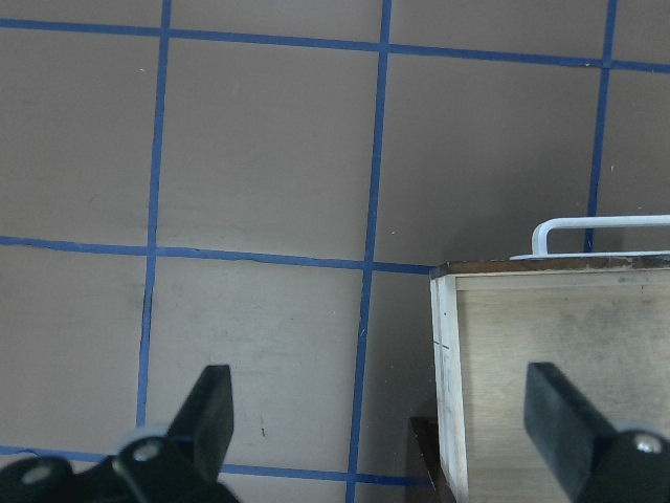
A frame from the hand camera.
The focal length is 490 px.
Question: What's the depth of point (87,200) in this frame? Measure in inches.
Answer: 21.0

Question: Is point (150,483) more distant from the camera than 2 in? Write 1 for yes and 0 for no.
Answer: 1

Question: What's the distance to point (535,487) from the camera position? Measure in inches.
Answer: 16.3

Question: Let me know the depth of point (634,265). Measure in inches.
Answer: 14.7

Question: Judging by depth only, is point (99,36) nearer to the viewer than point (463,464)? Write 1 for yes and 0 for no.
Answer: 0

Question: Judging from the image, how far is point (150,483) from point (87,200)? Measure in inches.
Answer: 20.4

